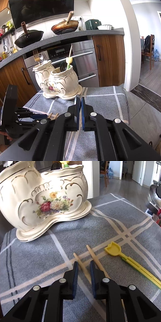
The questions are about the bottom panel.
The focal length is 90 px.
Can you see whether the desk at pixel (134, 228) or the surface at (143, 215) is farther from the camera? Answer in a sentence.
The surface at (143, 215) is further away.

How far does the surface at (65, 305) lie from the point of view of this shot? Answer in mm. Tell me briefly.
Approximately 93 mm.

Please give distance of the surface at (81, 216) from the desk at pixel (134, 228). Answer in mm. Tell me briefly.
Roughly 117 mm in a straight line.

